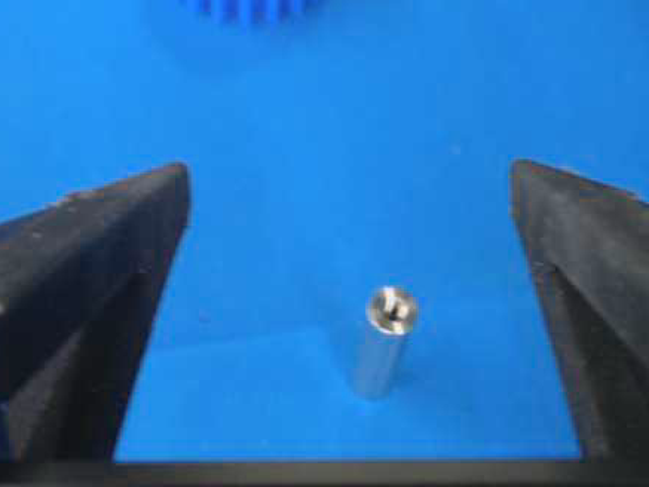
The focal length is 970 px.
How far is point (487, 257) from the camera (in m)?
0.290
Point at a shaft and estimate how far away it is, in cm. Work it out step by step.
Position in the image: (382, 342)
Edge pixels: (364, 335), (403, 350)
Apparent span = sqrt((403 - 364)**2 + (350 - 335)**2) = 42 px
True span ~ 1.0 cm
Depth = focal length * true span / apparent span = 970 * 1.0 / 42 = 23.1 cm
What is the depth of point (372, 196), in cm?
29.9
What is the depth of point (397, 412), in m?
0.260
